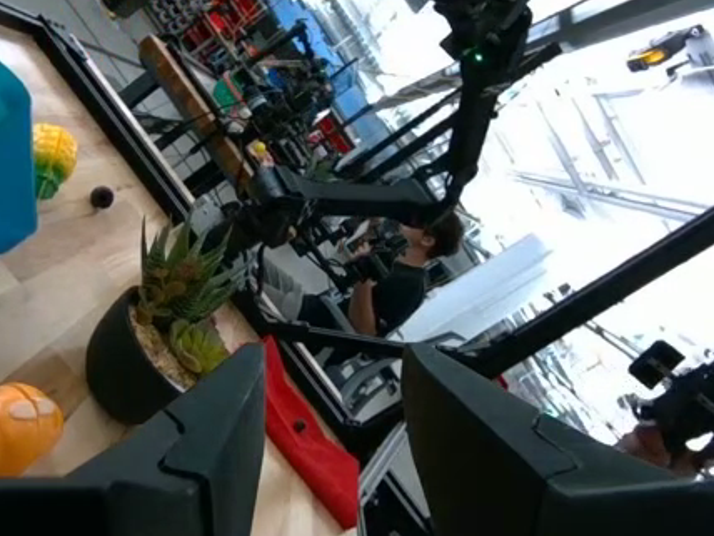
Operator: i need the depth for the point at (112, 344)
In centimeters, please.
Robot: The point at (112, 344) is at a depth of 34.3 centimeters.
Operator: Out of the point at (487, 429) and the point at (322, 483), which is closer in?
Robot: Measured from the camera, the closer of the point at (487, 429) and the point at (322, 483) is the point at (487, 429).
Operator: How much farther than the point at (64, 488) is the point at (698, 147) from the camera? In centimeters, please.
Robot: The point at (698, 147) is farther from the camera than the point at (64, 488) by 354.4 centimeters.
